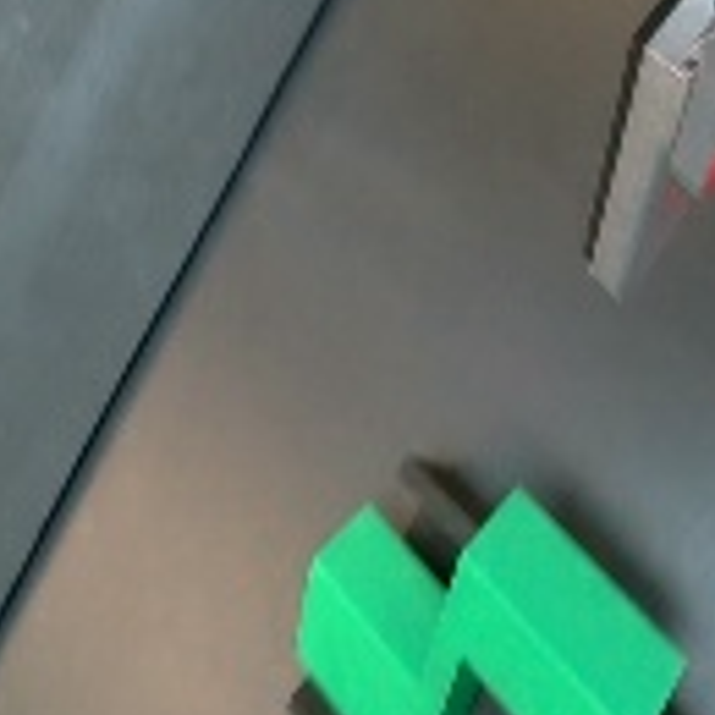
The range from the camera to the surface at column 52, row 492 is 421 millimeters.
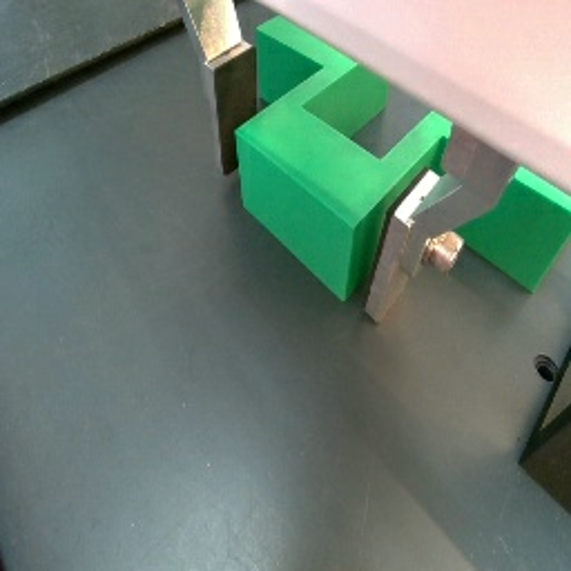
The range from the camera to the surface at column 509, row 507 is 99 millimeters.
